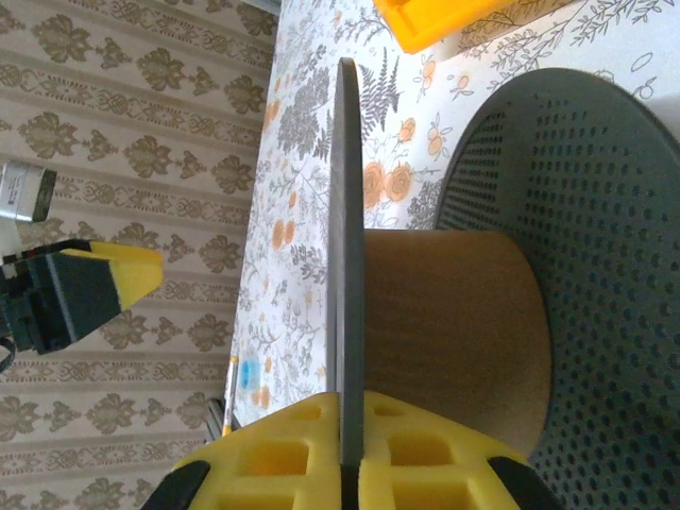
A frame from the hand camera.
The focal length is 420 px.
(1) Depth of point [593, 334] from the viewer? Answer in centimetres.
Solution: about 11.4 cm
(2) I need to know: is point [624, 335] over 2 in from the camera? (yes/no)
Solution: yes
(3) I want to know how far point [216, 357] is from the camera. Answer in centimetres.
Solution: about 74.8 cm
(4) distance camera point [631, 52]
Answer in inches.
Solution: about 6.8 in
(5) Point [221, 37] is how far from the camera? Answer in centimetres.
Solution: about 70.1 cm
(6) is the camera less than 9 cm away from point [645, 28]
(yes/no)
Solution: no
